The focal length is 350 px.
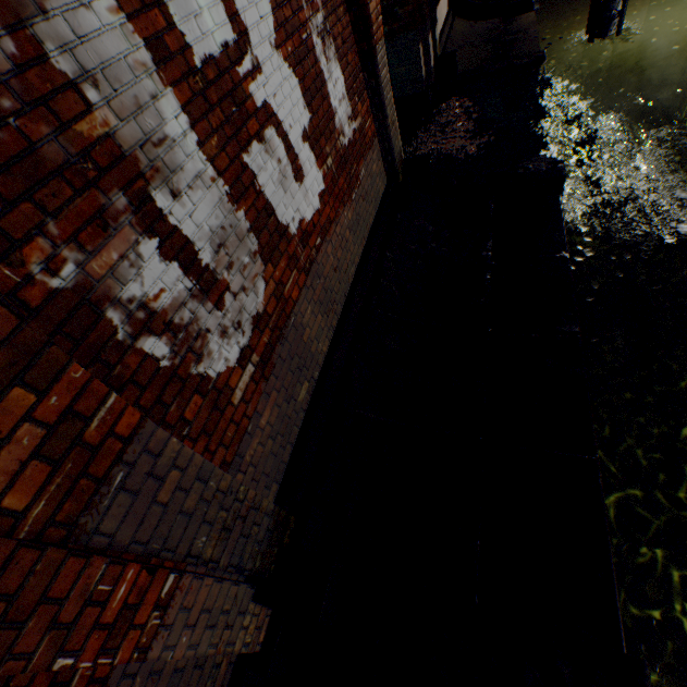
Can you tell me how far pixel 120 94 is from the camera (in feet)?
4.98

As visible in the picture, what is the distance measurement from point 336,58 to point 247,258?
2.64 meters

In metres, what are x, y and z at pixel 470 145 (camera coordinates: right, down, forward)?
(2.52, -3.93, 6.90)

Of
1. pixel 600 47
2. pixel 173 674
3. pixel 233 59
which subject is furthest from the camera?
pixel 600 47

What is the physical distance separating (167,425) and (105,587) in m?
0.68

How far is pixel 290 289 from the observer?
2.82m

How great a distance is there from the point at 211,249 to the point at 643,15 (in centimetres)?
2294

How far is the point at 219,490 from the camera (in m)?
1.88

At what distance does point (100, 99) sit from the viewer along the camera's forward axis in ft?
4.74

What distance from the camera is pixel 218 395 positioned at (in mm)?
2113

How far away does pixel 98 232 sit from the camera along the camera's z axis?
4.77 feet

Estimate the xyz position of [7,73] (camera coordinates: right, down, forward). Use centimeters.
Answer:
(-114, -91, 117)

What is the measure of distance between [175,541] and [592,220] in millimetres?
13907

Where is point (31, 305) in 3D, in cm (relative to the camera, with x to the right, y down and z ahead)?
(-112, -14, 125)

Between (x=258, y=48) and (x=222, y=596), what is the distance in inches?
138

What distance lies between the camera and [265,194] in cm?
248

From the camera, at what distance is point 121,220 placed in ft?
5.05

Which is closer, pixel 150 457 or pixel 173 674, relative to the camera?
pixel 150 457

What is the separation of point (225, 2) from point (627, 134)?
54.7ft

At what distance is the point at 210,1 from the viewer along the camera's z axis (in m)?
1.97

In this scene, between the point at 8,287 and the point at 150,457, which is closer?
the point at 8,287

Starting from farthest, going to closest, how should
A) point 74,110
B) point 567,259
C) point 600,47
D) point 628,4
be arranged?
point 628,4
point 600,47
point 567,259
point 74,110

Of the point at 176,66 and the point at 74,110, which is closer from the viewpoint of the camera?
the point at 74,110
